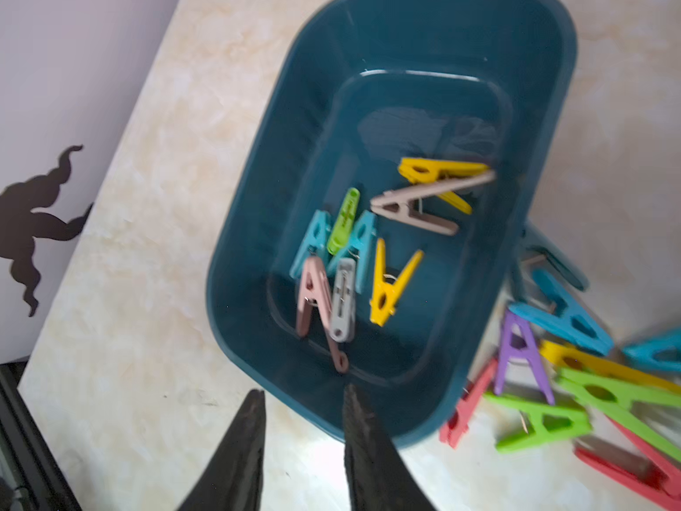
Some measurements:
Q1. Give me the range from the camera to the dark teal storage box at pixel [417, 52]. [mm]
A1. Maybe 215 millimetres.

Q2. Where is the dark teal storage box left-right relative to the gripper fingers, and how far, in mm?
A2. It comes to 79 millimetres to the right.

Q3. Point the gripper at the dark teal storage box: going by the camera picture, up or down?
A3. Shift up.

